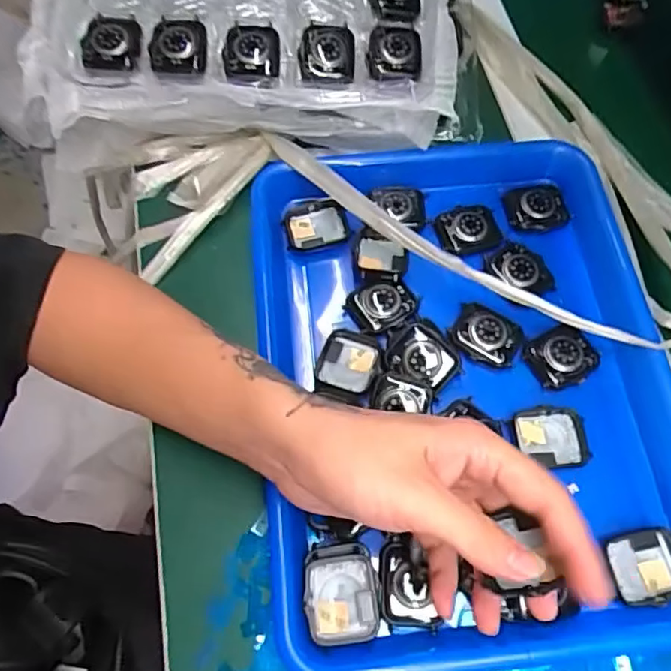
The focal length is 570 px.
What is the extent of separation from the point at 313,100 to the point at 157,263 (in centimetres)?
15.8

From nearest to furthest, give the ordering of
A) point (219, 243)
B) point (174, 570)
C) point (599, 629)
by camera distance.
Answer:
point (599, 629)
point (174, 570)
point (219, 243)

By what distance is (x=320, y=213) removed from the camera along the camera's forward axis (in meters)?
0.42

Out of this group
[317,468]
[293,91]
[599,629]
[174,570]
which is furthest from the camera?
[293,91]

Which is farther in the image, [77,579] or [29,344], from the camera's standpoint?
[77,579]

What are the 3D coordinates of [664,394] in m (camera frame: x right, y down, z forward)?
(0.205, 0.037, 0.353)

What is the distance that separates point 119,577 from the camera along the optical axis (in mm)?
426

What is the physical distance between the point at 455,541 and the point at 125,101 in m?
0.35

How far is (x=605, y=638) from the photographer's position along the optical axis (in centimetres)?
29.1

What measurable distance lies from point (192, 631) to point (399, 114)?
353 mm

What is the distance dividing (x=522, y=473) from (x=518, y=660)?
115 millimetres

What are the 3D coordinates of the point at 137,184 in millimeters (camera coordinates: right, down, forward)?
(-152, -116, 439)

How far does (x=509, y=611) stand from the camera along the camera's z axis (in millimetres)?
305

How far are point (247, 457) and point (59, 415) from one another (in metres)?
0.69

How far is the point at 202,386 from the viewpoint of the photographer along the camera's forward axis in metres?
0.29

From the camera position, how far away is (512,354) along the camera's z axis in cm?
37.1

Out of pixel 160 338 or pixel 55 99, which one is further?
pixel 55 99

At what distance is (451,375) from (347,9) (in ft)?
0.93

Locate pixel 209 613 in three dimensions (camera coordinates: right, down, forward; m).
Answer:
(-0.071, 0.157, 0.321)

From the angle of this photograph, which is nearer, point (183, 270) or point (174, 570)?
point (174, 570)

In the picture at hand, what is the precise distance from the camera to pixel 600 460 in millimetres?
355

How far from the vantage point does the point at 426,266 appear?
14.91 inches

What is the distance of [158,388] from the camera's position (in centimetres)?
31.5
